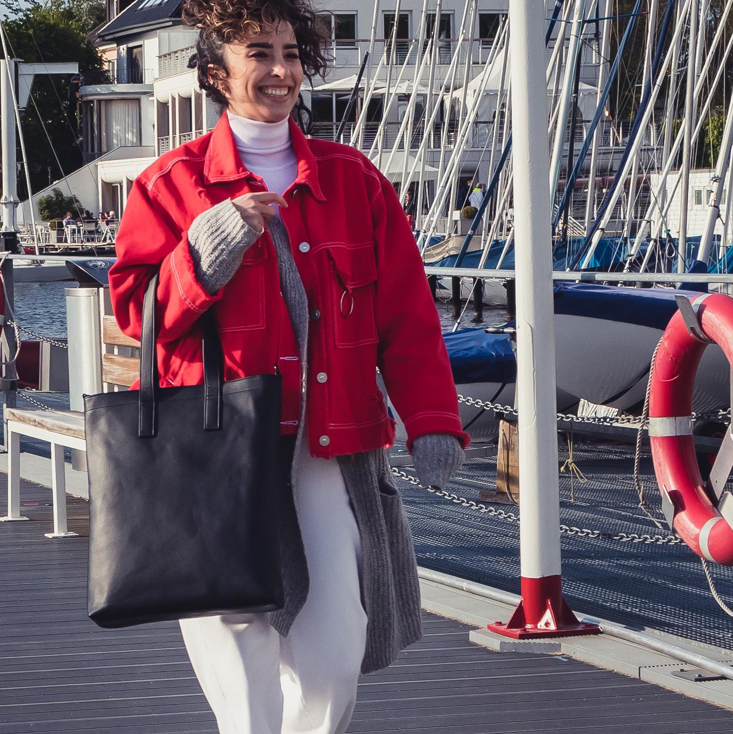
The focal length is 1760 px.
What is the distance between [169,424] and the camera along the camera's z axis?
2.95 m

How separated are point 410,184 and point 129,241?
1318 inches

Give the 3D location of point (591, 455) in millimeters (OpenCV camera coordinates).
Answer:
(1575, 618, 12229)

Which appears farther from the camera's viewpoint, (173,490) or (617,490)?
(617,490)

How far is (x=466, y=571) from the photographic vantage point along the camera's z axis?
7.16 m

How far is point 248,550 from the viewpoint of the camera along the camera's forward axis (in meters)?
2.88

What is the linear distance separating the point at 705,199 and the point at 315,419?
69.0 ft

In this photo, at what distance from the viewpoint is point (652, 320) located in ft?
38.4

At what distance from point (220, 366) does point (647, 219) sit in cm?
1258

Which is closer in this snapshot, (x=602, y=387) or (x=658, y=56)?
(x=602, y=387)

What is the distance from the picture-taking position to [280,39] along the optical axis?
3.16 m

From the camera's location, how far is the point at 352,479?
3.10 m

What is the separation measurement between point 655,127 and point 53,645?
42.6ft

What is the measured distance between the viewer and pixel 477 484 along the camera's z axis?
34.0 ft

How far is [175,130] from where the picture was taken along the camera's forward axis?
206 ft

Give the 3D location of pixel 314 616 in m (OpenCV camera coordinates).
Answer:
(-0.09, 0.43, 3.05)

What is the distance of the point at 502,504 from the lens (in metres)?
9.33

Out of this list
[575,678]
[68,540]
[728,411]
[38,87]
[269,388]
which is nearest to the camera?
[269,388]

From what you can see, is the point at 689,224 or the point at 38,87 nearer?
the point at 689,224

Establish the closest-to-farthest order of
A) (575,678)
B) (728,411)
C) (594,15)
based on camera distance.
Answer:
(575,678), (728,411), (594,15)

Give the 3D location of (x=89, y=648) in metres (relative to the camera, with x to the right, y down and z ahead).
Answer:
(-0.83, 0.84, 5.25)

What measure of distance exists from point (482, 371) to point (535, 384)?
6.98 meters

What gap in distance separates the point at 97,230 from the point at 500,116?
35.1 meters
